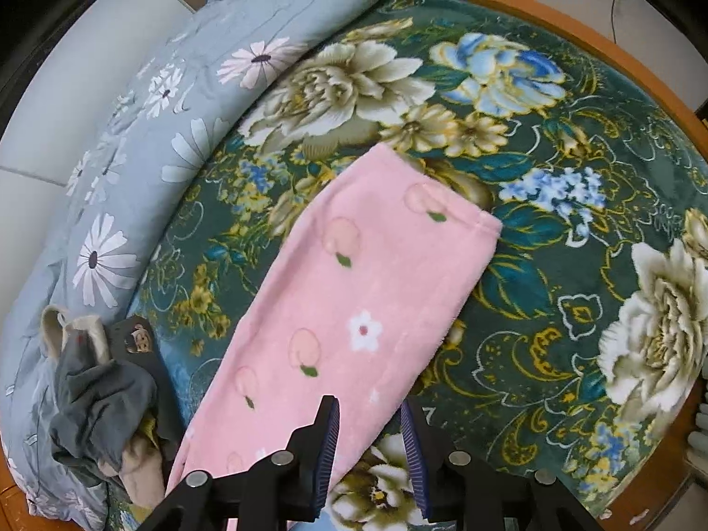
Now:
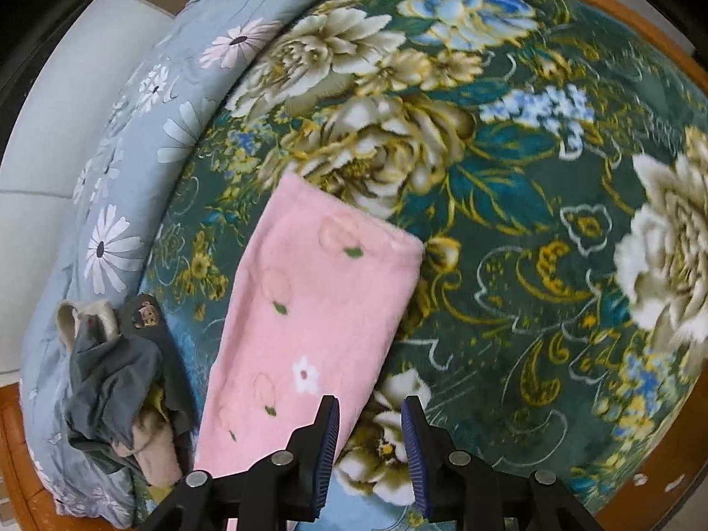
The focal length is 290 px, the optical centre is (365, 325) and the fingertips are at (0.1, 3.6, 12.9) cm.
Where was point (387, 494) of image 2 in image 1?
out of view
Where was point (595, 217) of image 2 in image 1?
[588, 306]
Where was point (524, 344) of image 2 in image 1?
[510, 415]
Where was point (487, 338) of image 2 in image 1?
[479, 410]
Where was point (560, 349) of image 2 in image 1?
[540, 420]
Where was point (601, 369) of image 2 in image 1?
[574, 437]
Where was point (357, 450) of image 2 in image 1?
[351, 495]
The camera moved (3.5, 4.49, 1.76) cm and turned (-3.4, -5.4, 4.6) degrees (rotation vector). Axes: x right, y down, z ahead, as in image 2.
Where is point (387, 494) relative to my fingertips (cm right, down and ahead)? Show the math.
Match in image 1: out of view, so can't triangulate
Estimated depth ≈ 27.4 cm
Right of the camera ≈ 2.4 cm
Down from the camera ≈ 18.2 cm
Offset = (right, down, depth) - fingertips = (2.4, 18.2, 27.4) - (0.1, 3.6, 12.9) = (2.3, 14.6, 14.5) cm
Between the fingers? no
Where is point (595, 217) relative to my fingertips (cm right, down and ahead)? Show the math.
Match in image 1: (588, 306)
Lens distortion: too large to triangulate
Estimated depth ≈ 18.2 cm
Right of the camera ≈ 20.4 cm
Down from the camera ≈ -9.6 cm
Offset = (right, down, depth) - fingertips = (20.4, -9.6, 18.2) - (0.1, 3.6, 12.9) = (20.3, -13.2, 5.3) cm
Between the fingers? no
